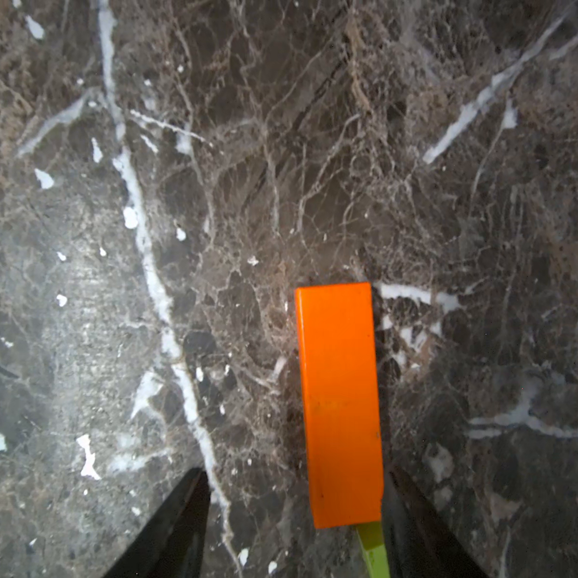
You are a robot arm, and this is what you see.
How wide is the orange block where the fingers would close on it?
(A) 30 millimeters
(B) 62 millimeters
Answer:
(A) 30 millimeters
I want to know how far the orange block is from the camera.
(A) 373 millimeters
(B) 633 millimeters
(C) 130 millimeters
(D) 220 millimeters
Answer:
(C) 130 millimeters
